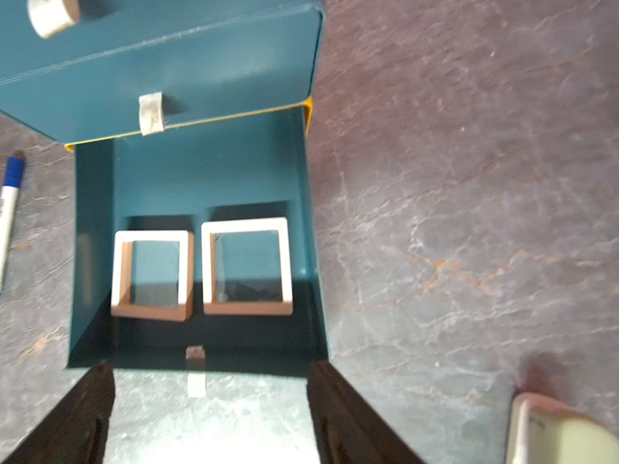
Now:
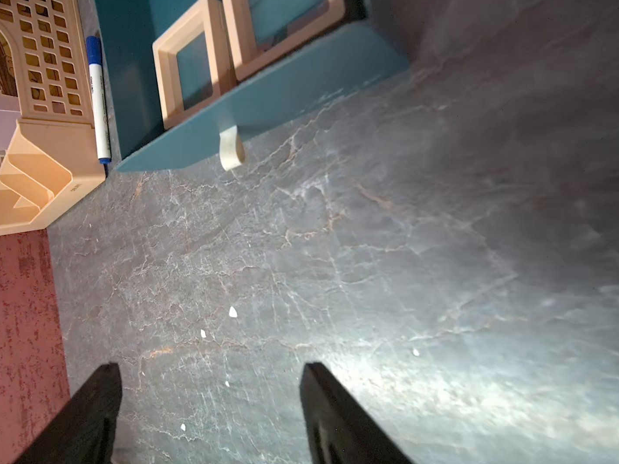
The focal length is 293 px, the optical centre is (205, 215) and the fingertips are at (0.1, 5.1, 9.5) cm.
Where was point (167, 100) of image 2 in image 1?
[120, 287]
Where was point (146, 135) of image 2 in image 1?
[90, 319]
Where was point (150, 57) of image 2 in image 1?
[107, 237]
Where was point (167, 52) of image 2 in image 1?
[128, 242]
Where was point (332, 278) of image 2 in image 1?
out of view
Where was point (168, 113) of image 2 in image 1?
[118, 300]
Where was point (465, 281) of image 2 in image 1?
out of view
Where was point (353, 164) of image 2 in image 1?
[277, 399]
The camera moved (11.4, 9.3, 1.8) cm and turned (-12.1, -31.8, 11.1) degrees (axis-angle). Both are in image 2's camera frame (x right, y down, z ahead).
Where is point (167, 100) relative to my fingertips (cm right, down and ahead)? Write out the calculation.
In image 1: (120, 287)
Lens distortion: small
Corrected for the turn = (120, 287) rotated by (12.1, 31.8, -11.1) degrees = (296, 221)
Parallax in x = 296 - 167 = 129 px
Pixels from centre = 296 - 205 = 91 px
Depth = (focal length * move right - pixels from centre * move ahead) / parallax = (293 * 11.4 - 91 * 1.8) / 129 = (3340.2 - 163.8) / 129 = 3176.4 / 129 = 24.6 cm
Right of the camera: about -3.2 cm
Down from the camera: about -9.1 cm
Offset = (right, down, depth) - fingertips = (-3.2, -9.1, 24.6) - (0.1, 5.1, 9.5) = (-3.3, -14.2, 15.1) cm
Would the fingertips close on that exact spot? no
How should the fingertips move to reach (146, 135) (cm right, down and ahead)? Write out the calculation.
In image 1: (90, 319)
Lens distortion: small
Corrected for the turn = (90, 319) rotated by (12.1, 31.8, -11.1) degrees = (274, 253)
Parallax in x = 274 - 146 = 128 px
Pixels from centre = 274 - 205 = 69 px
Depth = (focal length * move right - pixels from centre * move ahead) / parallax = (293 * 11.4 - 69 * 1.8) / 128 = (3340.2 - 124.2) / 128 = 3216 / 128 = 25.1 cm
Right of the camera: about -5.1 cm
Down from the camera: about -6.4 cm
Offset = (right, down, depth) - fingertips = (-5.1, -6.4, 25.1) - (0.1, 5.1, 9.5) = (-5.2, -11.5, 15.6) cm
Would the fingertips close on that exact spot? no
